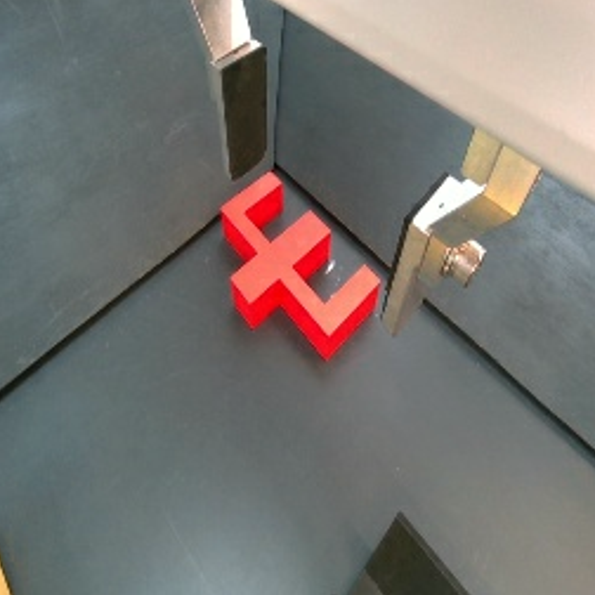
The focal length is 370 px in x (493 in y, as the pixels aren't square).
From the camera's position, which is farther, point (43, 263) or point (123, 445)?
point (43, 263)

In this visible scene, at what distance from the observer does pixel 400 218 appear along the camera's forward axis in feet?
1.215

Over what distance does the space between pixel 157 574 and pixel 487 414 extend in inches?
10.70

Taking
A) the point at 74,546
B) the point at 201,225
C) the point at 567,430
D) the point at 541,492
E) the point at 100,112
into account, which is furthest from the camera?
the point at 201,225

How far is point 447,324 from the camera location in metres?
0.350

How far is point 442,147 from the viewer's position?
34.8cm

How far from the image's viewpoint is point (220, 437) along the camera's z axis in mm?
295

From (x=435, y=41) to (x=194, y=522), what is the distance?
27.3cm

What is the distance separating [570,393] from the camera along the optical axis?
298mm

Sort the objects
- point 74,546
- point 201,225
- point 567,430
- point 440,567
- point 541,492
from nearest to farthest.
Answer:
point 440,567 → point 74,546 → point 541,492 → point 567,430 → point 201,225

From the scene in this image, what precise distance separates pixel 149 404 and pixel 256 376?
0.090m

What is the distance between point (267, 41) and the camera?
0.424 metres

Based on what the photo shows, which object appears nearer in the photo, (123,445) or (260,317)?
(123,445)

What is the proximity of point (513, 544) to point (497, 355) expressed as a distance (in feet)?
0.374

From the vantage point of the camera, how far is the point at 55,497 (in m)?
0.271

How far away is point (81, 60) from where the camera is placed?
1.056ft

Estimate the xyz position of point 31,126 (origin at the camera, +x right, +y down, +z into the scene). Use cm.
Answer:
(-22.3, -10.8, 30.4)

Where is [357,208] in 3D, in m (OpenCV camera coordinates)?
(0.063, -0.070, 0.392)

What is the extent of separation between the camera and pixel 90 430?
0.294 m

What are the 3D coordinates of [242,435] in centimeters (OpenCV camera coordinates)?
(-4.5, 8.3, 29.6)

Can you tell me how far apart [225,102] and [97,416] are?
0.799 ft

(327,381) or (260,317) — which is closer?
(327,381)

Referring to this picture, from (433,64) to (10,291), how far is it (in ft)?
1.161
